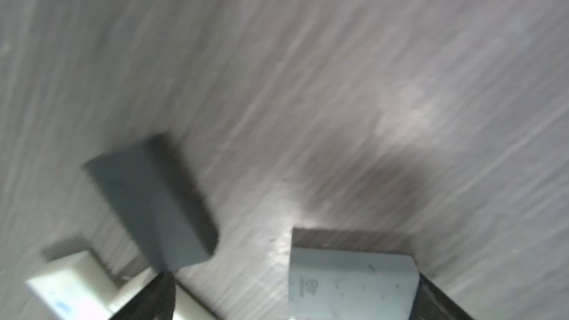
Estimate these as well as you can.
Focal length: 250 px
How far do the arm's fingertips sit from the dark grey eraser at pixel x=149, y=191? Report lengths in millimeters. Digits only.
62

